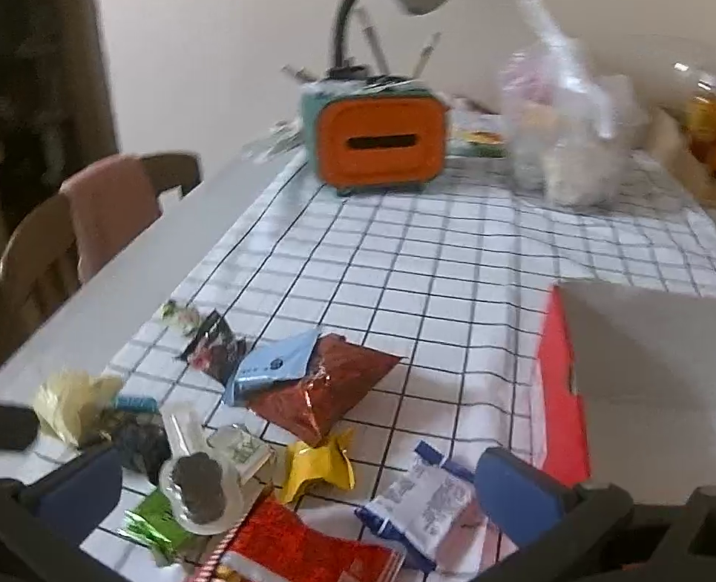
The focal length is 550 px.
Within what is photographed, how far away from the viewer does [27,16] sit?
2522mm

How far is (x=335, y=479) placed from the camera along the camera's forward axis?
1.155 ft

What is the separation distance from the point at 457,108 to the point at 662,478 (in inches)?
33.46

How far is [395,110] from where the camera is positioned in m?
0.725

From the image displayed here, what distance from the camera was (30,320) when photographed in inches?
26.34

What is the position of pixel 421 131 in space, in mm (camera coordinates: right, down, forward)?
(91, -222, 748)

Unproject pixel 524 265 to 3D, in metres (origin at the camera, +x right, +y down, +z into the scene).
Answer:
(0.195, -0.031, 0.628)

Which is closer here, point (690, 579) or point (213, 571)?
point (690, 579)

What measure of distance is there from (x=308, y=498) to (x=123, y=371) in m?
0.221

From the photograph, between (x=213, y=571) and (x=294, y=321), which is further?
(x=294, y=321)

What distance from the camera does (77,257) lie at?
0.814 metres

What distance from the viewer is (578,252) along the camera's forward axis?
0.658 m

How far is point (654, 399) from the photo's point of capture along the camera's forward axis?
42.7 cm

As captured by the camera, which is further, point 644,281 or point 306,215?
point 306,215

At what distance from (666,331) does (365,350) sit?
24.6 cm

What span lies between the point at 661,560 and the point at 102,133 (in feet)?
10.123

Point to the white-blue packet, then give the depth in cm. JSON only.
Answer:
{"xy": [421, 499], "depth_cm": 34.4}

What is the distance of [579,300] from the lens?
1.312 ft

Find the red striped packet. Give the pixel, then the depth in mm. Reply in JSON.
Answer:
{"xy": [313, 559], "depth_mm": 292}
